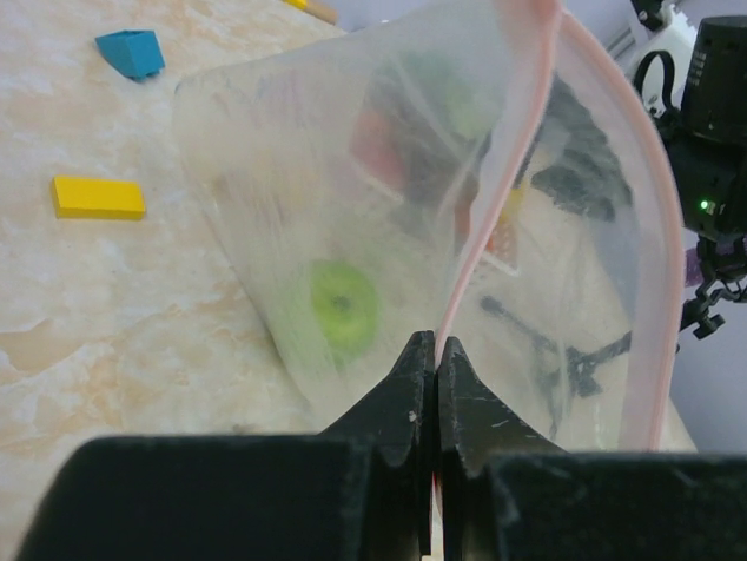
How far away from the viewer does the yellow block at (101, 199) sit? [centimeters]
33.6 centimeters
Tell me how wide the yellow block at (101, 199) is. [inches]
1.1 inches
